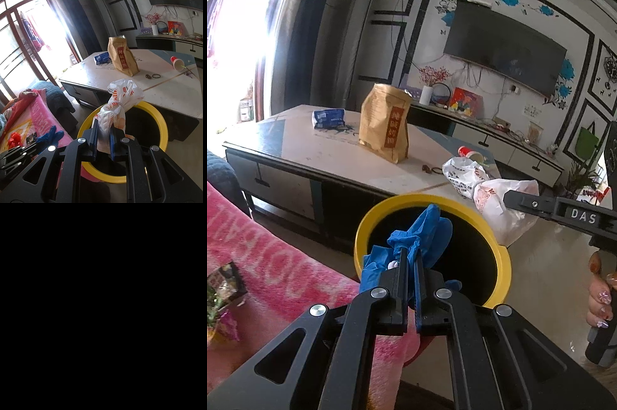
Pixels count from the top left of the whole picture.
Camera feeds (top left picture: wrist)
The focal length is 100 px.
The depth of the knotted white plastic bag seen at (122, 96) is 6.4 inches.
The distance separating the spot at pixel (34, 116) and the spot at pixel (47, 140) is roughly 13.4 inches.
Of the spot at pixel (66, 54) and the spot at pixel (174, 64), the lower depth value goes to the spot at pixel (174, 64).
